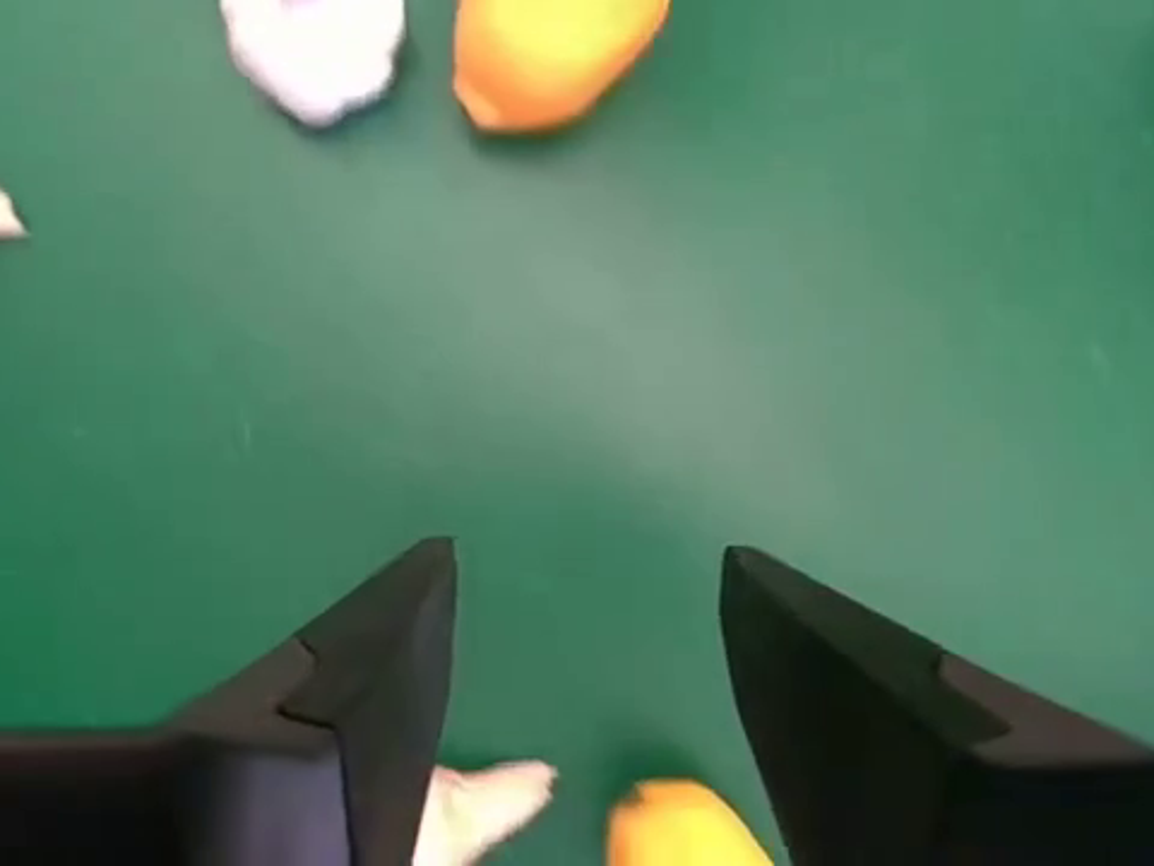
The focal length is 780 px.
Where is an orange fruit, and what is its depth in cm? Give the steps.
Pixel: (556, 51)
Endpoints: (453, 67), (631, 67)
Size in pixels = 631 - 453 = 178 px
Physical size ≈ 5.4 cm
Depth = focal length × physical size / size in pixels = 780 × 5.4 / 178 = 23.7 cm
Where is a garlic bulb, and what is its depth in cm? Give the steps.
Pixel: (316, 51)
Endpoints: (236, 64), (395, 64)
Size in pixels = 395 - 236 = 159 px
Physical size ≈ 5.0 cm
Depth = focal length × physical size / size in pixels = 780 × 5.0 / 159 = 24.5 cm
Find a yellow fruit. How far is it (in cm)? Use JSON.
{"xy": [688, 826], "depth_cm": 23.2}
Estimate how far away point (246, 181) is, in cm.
27.1
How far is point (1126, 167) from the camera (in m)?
0.257
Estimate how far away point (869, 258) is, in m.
0.261
